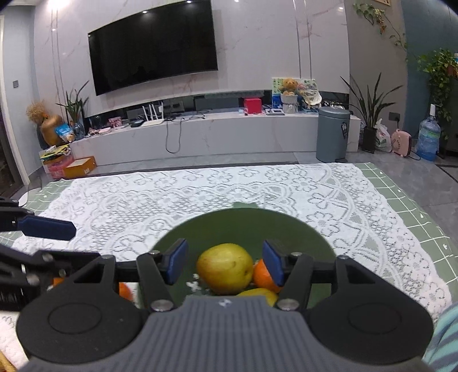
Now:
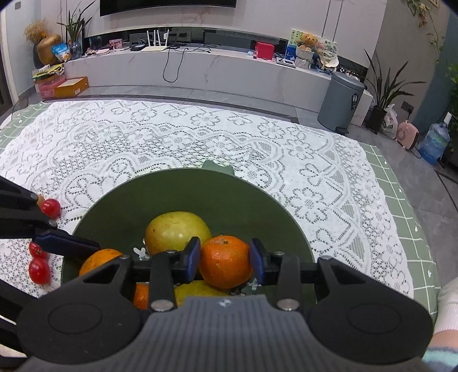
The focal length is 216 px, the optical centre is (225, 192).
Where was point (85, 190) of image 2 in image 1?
[130, 247]
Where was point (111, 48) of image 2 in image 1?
[111, 126]
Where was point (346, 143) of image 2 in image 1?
[342, 168]
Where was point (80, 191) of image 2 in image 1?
[125, 248]
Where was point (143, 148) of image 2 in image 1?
[174, 209]
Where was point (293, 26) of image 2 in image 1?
[273, 75]
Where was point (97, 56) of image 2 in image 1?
[100, 135]
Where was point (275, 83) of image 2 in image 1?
[270, 135]
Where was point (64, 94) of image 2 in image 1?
[75, 174]
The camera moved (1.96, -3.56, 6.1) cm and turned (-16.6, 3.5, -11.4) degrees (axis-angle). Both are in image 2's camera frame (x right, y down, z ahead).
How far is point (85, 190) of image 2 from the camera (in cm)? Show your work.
Same point in image 1: (130, 247)
Lens distortion: too large to triangulate
Estimated depth ≈ 27.4 cm
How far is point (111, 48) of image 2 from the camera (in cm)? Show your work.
Same point in image 1: (111, 126)
Lens distortion: too large to triangulate
Estimated depth ≈ 147.6 cm
